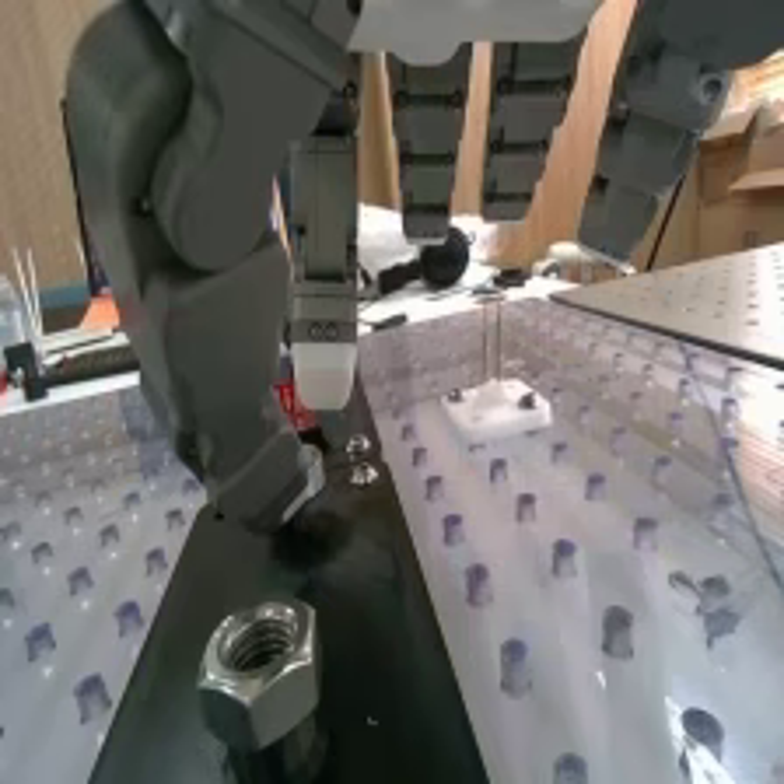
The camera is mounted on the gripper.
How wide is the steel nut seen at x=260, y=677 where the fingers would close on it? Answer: Roughly 1.8 centimeters
